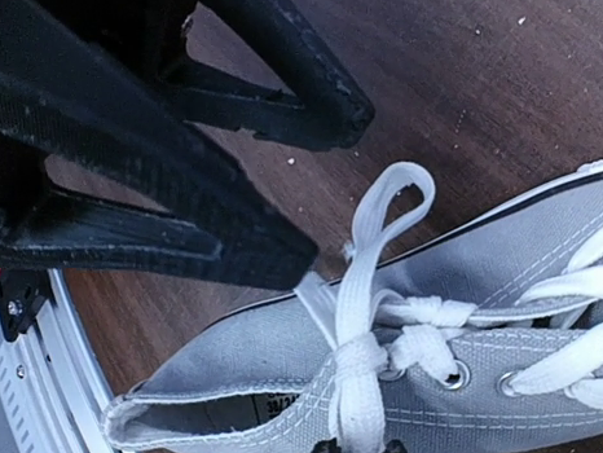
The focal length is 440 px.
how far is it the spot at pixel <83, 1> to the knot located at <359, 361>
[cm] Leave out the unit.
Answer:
10.7
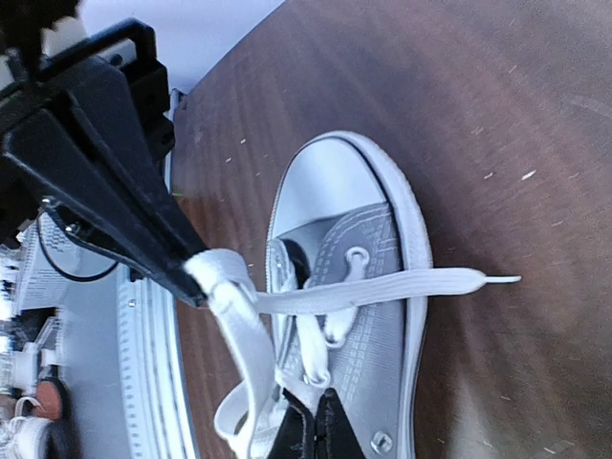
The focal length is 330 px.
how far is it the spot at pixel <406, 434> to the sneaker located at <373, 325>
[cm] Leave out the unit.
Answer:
6.1
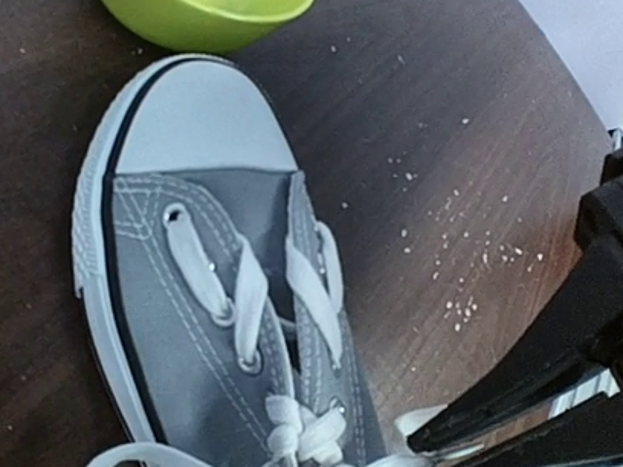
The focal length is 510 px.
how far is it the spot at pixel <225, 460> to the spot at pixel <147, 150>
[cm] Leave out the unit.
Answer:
9.9
